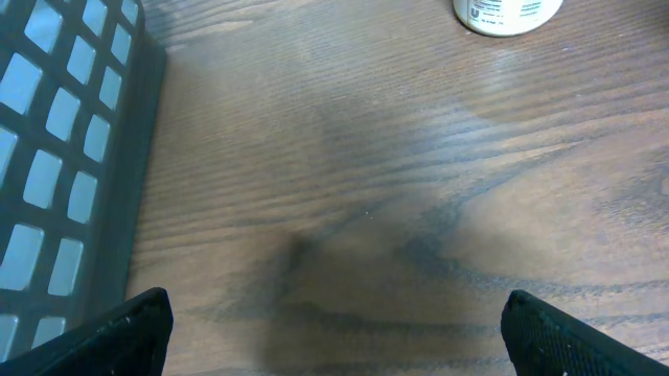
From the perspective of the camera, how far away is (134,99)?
233mm

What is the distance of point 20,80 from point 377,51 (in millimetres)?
196

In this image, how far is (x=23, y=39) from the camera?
0.503 feet

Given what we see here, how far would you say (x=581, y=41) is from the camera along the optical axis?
0.204 m

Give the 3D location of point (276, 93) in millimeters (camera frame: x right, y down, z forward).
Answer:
(-43, -67, 240)

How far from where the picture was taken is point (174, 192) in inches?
8.94

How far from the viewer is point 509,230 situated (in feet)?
0.569

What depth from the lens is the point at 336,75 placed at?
0.235 meters

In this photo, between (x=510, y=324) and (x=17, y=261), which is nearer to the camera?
(x=510, y=324)

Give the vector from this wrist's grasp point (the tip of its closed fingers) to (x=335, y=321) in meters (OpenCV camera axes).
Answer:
(0.000, 0.035, 0.080)

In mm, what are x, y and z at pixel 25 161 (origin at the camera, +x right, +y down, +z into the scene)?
(-136, -12, 147)

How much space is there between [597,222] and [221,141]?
0.225 m

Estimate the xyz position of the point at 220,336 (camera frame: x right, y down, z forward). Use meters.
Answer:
(-0.064, 0.081, 0.185)

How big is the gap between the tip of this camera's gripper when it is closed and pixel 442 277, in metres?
0.095

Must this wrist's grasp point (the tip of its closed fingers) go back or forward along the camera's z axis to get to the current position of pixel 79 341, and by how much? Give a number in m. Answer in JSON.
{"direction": "back", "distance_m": 0.031}

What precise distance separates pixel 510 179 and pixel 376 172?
0.073 metres

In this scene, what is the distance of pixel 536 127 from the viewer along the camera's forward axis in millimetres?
190

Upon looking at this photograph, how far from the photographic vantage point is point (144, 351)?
0.274ft

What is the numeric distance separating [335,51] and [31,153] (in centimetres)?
18.4

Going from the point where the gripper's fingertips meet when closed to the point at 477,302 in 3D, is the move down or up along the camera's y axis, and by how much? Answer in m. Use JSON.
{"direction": "down", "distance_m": 0.022}

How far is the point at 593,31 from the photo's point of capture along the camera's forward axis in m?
0.205

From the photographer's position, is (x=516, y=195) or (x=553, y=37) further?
(x=553, y=37)

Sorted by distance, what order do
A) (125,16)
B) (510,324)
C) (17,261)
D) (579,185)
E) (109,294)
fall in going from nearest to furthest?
(510,324) → (17,261) → (579,185) → (109,294) → (125,16)

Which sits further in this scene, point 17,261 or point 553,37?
point 553,37

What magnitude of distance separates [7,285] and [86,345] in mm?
113

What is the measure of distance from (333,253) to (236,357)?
75 millimetres

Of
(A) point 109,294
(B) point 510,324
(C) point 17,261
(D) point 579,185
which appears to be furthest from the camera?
(A) point 109,294
